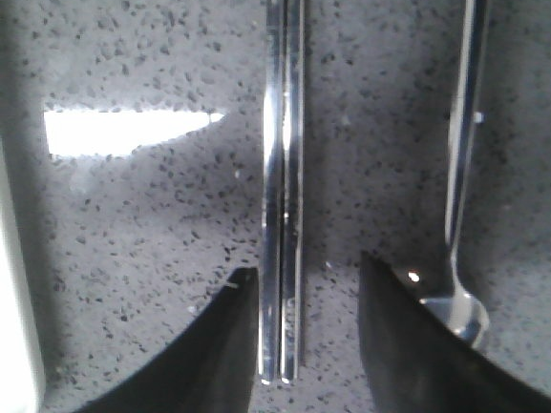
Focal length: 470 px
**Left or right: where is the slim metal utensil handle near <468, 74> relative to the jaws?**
right

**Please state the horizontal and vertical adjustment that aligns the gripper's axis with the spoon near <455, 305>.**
5 cm right, 3 cm down

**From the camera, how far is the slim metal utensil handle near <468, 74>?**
14 cm

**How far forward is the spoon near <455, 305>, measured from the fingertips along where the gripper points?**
3 cm

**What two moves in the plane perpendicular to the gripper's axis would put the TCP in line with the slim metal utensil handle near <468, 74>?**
4 cm right, 5 cm up

